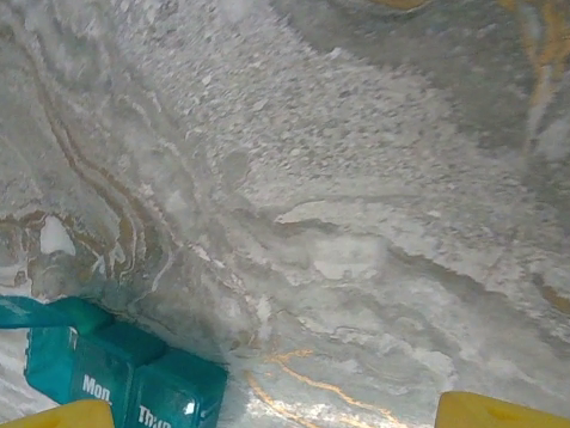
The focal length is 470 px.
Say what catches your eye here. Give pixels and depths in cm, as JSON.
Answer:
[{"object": "teal pill box", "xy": [129, 391], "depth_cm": 16.6}]

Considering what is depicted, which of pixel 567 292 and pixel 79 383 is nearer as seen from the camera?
pixel 567 292

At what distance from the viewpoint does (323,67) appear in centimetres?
15.1

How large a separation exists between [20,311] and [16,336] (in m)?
0.080

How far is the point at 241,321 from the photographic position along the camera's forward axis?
0.172 metres

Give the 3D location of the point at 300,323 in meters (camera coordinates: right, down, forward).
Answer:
(0.005, 0.039, 0.163)

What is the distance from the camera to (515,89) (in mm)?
131

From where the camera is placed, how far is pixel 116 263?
0.193m

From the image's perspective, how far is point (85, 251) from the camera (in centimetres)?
19.9

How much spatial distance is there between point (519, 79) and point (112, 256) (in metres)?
0.160

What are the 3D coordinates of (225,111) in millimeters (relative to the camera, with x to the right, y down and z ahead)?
(-21, -36, 166)

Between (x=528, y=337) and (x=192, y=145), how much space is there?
0.127 metres

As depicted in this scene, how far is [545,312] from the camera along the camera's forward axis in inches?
5.24

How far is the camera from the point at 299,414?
16.7 cm

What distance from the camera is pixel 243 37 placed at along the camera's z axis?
0.525 feet

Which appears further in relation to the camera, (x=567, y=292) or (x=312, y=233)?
(x=312, y=233)

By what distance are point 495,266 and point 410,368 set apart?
43 millimetres

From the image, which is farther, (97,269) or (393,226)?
(97,269)
